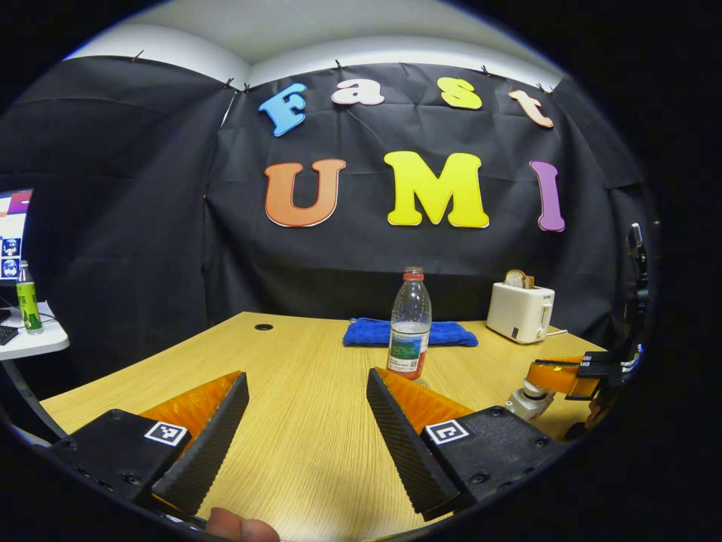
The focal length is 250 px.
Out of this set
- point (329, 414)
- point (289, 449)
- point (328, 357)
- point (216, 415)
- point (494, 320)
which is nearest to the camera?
point (216, 415)

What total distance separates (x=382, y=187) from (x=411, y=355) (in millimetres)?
545

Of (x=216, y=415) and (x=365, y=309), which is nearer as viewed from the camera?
(x=216, y=415)

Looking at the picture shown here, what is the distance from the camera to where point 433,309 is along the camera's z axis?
0.656m

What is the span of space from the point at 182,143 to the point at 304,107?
1.613ft

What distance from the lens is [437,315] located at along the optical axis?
66.0 centimetres

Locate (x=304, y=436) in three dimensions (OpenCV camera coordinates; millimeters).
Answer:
(-49, 197, 191)

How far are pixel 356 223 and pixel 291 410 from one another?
555 millimetres

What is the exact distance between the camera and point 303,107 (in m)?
0.724

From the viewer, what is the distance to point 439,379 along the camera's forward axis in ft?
1.095

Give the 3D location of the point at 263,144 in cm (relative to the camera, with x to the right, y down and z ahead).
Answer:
(-33.5, -54.2, 72.9)

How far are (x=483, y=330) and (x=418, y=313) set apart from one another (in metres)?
0.409

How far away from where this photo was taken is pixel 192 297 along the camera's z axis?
2.040 ft

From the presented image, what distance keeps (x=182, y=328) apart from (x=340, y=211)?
0.645 meters

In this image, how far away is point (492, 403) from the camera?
0.250 metres

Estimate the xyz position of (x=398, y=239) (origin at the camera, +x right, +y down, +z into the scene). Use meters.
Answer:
(0.104, -0.098, 0.648)

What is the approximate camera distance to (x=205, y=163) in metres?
0.650

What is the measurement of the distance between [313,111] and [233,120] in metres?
0.350

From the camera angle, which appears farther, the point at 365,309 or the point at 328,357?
the point at 365,309

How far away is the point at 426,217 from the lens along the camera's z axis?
0.643 metres

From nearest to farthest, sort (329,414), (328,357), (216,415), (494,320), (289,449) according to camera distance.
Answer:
(216,415) → (289,449) → (329,414) → (328,357) → (494,320)

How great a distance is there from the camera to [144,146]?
1.365 feet

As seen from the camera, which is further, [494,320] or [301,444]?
[494,320]
